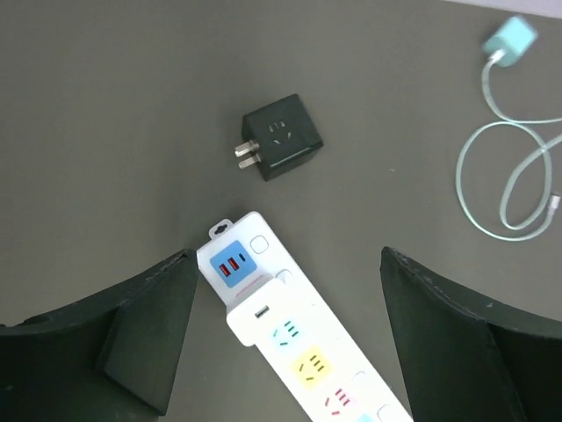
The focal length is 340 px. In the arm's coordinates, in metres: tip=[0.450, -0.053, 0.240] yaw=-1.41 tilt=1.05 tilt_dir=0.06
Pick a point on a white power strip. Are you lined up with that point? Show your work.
White power strip: pixel (277, 314)
Going straight down, the gripper lands at: (255, 265)
Error right in the picture: about 0.016 m
Error up in the picture: about -0.040 m
Picture right, in the arm's axes = (cos(yaw), sin(yaw)) = (cos(-1.41), sin(-1.41)) = (0.160, -0.987)
Picture up, in the arm's axes = (-sin(yaw), cos(yaw)) = (0.987, 0.160)
Move = error right * picture right + error up * picture up = 0.016 * (0.160, -0.987) + (-0.040) * (0.987, 0.160) = (-0.037, -0.022) m
New position = tip + move = (0.450, -0.053) + (-0.037, -0.022) = (0.413, -0.075) m
Distance to move = sqrt((-0.037)^2 + (-0.022)^2) = 0.043 m
Lined up (within 0.02 m)? 0.043 >= 0.02, so no
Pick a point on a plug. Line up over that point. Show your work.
Plug: pixel (282, 140)
Going straight down, the gripper lands at: (255, 265)
Error right in the picture: about 0.021 m
Error up in the picture: about 0.116 m
Picture right, in the arm's axes = (cos(yaw), sin(yaw)) = (cos(-1.41), sin(-1.41)) = (0.160, -0.987)
Picture up, in the arm's axes = (-sin(yaw), cos(yaw)) = (0.987, 0.160)
Move = error right * picture right + error up * picture up = 0.021 * (0.160, -0.987) + 0.116 * (0.987, 0.160) = (0.118, -0.002) m
New position = tip + move = (0.450, -0.053) + (0.118, -0.002) = (0.568, -0.055) m
Distance to move = sqrt(0.118^2 + (-0.002)^2) = 0.118 m
Lined up before moving (within 0.02 m)? 0.118 >= 0.02, so no
